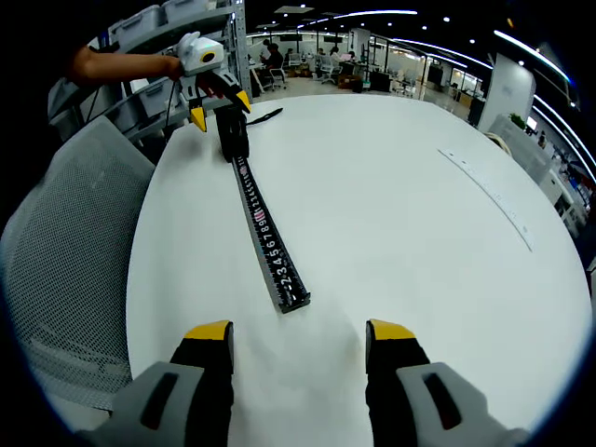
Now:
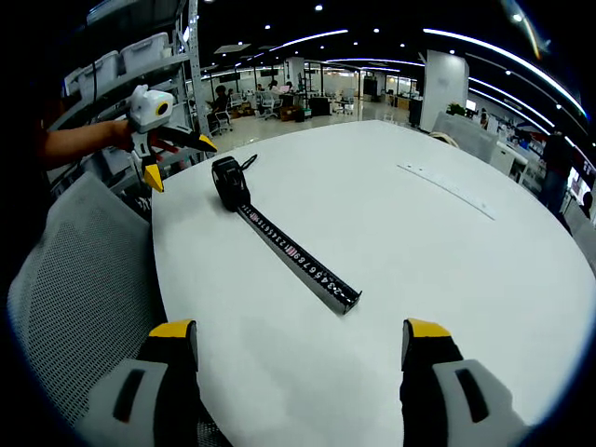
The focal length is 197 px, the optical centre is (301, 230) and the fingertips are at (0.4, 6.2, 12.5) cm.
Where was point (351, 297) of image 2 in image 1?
[298, 294]
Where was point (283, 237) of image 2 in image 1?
[259, 197]
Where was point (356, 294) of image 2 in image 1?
[304, 294]
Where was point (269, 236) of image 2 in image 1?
[247, 193]
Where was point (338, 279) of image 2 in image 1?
[292, 266]
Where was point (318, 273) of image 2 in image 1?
[274, 250]
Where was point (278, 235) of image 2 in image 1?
[256, 194]
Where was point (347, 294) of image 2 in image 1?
[295, 289]
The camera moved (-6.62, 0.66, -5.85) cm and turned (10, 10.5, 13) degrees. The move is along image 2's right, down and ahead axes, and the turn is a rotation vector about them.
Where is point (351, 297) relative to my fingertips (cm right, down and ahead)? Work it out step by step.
In image 1: (298, 294)
Lens distortion: small
Corrected for the turn = (298, 294) rotated by (-10, -10.5, -13) degrees = (280, 339)
Disparity in x = 280 - 351 = -71 px
Pixels from centre = 280 - 301 = -21 px
Depth = (focal length · move right - pixels from centre · move ahead) / disparity = (197 · (-6.62) - (-21) · (-5.85)) / (-71) = (-1304.14 - 122.85) / (-71) = -1426.99 / (-71) = 20.1 cm
Right of the camera ≈ 5.4 cm
Down from the camera ≈ 7.2 cm
From the fingertips = (right, down, depth) - fingertips = (5.4, 7.2, 20.1) - (0.4, 6.2, 12.5) = (5.0, 1.0, 7.6) cm
Between the fingers? no
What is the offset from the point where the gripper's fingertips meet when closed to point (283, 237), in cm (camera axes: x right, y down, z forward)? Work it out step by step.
In image 1: (259, 197)
Lens distortion: small
Corrected for the turn = (259, 197) rotated by (-10, -10.5, -13) degrees = (217, 246)
Disparity in x = 217 - 283 = -66 px
Pixels from centre = 217 - 301 = -84 px
Depth = (focal length · move right - pixels from centre · move ahead) / disparity = (197 · (-6.62) - (-84) · (-5.85)) / (-66) = (-1304.14 - 491.4) / (-66) = -1795.54 / (-66) = 27.2 cm
Right of the camera = (x - centre x) · depth / focal length = (283 - 301) · 27.2 / 197 = -2.5 cm
Down from the camera = (y - centre y) · depth / focal length = (237 - 230) · 27.2 / 197 = 1.0 cm
From the fingertips = (right, down, depth) - fingertips = (-2.5, 1.0, 27.2) - (0.4, 6.2, 12.5) = (-2.9, -5.2, 14.7) cm
Between the fingers? no
